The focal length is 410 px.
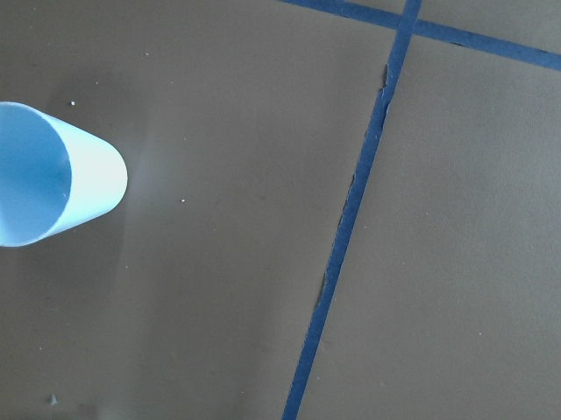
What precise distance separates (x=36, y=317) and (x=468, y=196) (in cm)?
33.0

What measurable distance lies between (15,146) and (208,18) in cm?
15.1

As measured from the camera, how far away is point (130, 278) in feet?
0.989

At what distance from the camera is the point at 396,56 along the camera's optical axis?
274 mm

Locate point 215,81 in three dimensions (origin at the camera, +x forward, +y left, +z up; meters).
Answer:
(0.286, 0.047, 0.090)

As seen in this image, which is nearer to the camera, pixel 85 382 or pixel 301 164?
pixel 301 164

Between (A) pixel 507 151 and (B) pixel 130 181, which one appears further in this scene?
(B) pixel 130 181

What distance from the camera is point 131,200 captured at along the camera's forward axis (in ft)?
0.977

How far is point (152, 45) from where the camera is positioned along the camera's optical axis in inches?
11.35

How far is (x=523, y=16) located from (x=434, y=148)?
0.337 feet

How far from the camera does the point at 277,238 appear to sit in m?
0.290

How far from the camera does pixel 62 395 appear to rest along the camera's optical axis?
313 mm

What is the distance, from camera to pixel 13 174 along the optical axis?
261 mm

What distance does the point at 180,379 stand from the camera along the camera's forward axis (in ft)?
0.995

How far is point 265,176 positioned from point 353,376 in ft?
0.517

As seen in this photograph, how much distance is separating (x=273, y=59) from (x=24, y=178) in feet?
0.609

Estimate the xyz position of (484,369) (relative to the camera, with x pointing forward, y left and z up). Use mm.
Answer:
(283, -142, -113)

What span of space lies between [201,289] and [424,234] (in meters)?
0.164

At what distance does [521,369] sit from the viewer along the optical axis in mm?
280

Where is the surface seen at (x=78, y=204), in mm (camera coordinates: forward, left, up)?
(227, 114, 2)
